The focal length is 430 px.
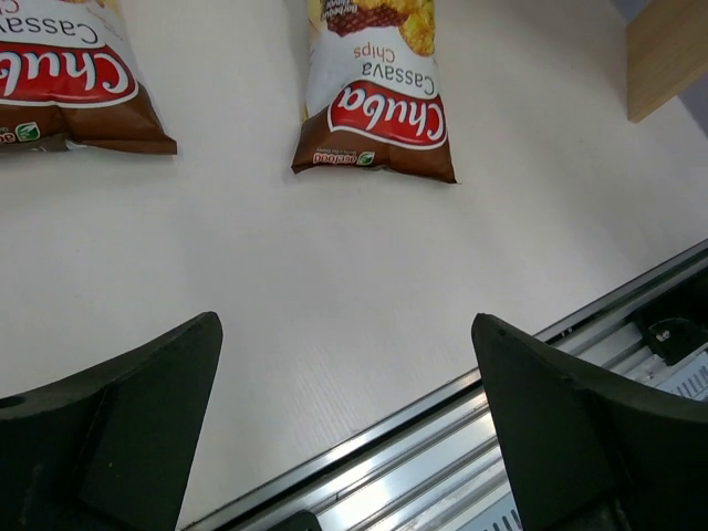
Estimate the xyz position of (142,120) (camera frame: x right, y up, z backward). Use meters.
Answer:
(-0.185, 0.130, -0.371)

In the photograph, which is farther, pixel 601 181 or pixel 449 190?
pixel 601 181

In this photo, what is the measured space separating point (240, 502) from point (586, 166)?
0.55 metres

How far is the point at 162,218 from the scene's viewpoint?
387 millimetres

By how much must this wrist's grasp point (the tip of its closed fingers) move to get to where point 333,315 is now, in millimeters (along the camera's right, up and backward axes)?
(-19, -23, -251)

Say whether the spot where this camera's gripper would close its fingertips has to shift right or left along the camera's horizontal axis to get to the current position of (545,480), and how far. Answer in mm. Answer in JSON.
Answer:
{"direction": "right", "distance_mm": 45}

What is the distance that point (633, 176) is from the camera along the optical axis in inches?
22.53

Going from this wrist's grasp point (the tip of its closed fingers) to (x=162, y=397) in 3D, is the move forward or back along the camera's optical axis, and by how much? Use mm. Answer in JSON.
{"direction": "back", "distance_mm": 46}

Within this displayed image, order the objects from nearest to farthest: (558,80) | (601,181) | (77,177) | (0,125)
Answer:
(0,125) < (77,177) < (601,181) < (558,80)

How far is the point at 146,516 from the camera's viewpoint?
9.6 centimetres

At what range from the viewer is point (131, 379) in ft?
0.29

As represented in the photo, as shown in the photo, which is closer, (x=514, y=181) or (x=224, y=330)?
(x=224, y=330)

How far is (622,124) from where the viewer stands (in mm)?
601

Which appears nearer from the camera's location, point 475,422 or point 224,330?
point 224,330

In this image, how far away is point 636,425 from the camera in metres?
0.07

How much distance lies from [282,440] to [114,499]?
289mm

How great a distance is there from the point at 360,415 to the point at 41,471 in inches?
13.10

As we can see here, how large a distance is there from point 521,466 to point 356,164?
0.36 meters

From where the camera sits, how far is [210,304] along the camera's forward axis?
374mm

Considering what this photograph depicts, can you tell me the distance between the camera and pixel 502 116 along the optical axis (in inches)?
21.29

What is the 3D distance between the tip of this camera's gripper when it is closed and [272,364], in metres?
0.24

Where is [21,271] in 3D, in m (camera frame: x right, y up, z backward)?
(-0.269, -0.002, -0.343)

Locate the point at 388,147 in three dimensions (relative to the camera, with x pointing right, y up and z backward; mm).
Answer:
(33, 121, -427)

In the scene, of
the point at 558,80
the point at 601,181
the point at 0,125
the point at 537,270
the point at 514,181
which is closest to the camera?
the point at 0,125

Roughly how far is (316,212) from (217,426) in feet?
0.70

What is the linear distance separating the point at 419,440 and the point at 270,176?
287mm

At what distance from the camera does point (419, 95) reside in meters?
0.43
